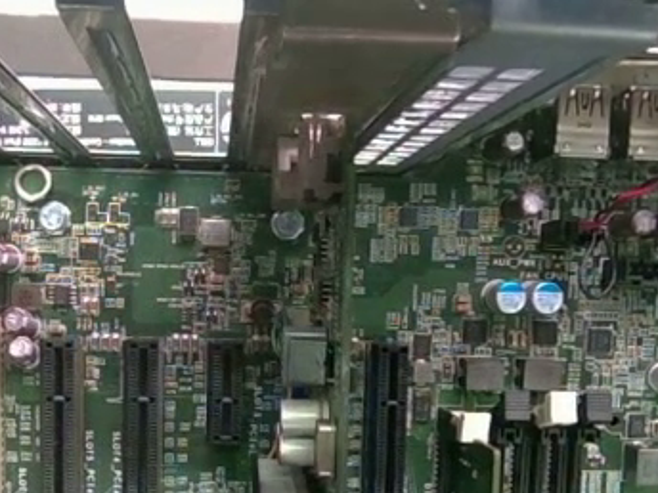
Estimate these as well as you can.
Using depth, how far is the motherboard near (157, 251) from the point at (574, 35)?

It comes to 12 centimeters.

How far would I have to move to get from the point at (538, 427) to the point at (385, 107) in a straight line?

Somewhere around 10 centimeters.

From the camera, how far is the motherboard near (157, 251)?

Roughly 19 centimeters from the viewpoint.

Where along the depth axis is the point at (460, 358), counting from the camera?

It's about 20 centimeters away.

Please tell me the depth of the point at (337, 83) as seen from the camera.

I'd say 11 centimeters.

Guess how far the point at (532, 123) is from the lens.

Estimated at 20 centimeters.

does the point at (634, 278) sit further than 8 centimeters away from the lens
Answer yes or no.

Yes.

